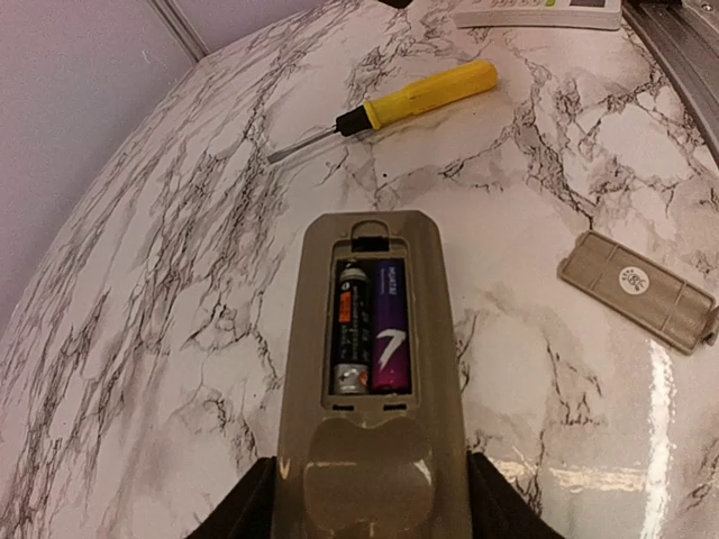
[INFO] depth reading for the screwdriver at <416, 98>: 20 cm
[INFO] farther from viewpoint the surface at <493, 523> vs the cover plate at <637, 290>: The cover plate at <637, 290>
[INFO] the surface at <564, 490> observed depth: 9 cm
[INFO] straight-line distance the surface at <619, 180> to the cover plate at <637, 290>: 5 cm
[INFO] which farther the surface at <619, 180> vs the surface at <92, 262>: The surface at <92, 262>
[INFO] deeper of the surface at <666, 299> and the surface at <266, 440>: The surface at <266, 440>
[INFO] distance camera to the surface at <403, 290>: 11 cm
